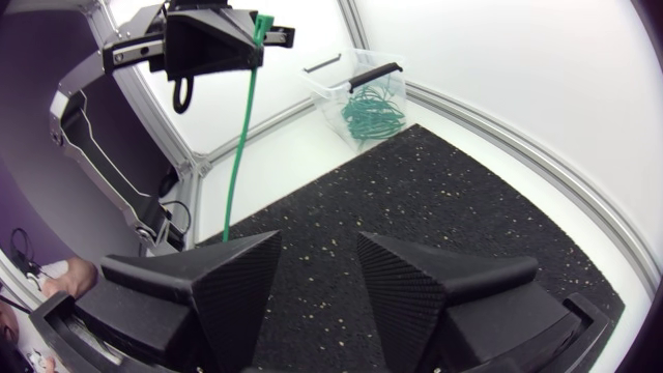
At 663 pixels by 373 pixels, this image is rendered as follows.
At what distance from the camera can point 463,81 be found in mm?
439

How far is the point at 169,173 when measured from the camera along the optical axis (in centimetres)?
84.9

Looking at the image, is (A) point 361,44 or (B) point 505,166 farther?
(A) point 361,44

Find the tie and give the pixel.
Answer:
[241, 145]

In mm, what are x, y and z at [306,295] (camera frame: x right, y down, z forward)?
(-22, 175, 309)

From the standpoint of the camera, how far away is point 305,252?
1.206 ft

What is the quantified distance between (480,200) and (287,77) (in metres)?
0.66

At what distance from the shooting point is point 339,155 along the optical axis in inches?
21.29

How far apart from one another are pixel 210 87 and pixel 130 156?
4.447 ft

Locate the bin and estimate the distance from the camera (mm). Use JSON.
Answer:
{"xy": [365, 92], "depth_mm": 465}

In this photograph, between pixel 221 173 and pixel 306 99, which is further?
pixel 306 99

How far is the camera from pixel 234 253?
7.6 cm

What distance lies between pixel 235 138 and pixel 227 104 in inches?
4.83

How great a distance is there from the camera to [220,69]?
11.3cm

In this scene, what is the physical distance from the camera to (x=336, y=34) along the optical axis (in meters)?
0.70

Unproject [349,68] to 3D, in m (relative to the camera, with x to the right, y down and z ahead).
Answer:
(0.102, -0.381, 0.785)

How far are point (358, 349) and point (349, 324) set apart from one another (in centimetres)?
3.8

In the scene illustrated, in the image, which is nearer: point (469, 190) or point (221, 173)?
point (469, 190)

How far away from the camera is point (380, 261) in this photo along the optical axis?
9.4cm
